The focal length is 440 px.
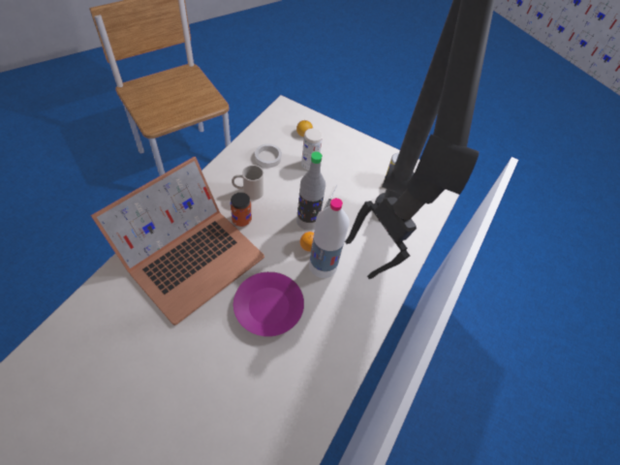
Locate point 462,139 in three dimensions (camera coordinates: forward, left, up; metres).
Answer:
(0.727, -0.254, 0.154)

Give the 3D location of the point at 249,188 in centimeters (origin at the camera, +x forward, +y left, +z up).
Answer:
(140.8, 19.6, 14.2)

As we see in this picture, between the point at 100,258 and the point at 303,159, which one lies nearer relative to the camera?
the point at 303,159

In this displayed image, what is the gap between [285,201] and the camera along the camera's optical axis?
146.5cm

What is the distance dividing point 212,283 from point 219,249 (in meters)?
0.12

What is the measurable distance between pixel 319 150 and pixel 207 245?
1.611 feet

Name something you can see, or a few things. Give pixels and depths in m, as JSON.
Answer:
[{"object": "laptop", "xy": [176, 241], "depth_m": 1.326}, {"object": "jar", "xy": [310, 146], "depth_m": 1.451}, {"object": "bottle", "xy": [328, 239], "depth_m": 1.140}]

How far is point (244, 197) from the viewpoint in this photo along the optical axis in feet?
4.35

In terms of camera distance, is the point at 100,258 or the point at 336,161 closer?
the point at 336,161

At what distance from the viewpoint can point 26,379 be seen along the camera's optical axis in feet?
3.54

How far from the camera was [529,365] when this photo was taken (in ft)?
6.61

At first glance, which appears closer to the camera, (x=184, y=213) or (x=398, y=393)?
(x=398, y=393)

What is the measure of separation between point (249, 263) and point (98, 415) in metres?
0.54

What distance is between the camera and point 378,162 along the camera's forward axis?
1604mm

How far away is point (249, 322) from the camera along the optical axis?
1200mm

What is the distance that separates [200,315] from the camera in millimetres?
1212

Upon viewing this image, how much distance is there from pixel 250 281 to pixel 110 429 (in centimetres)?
49.8

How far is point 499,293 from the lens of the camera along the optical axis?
221.9cm
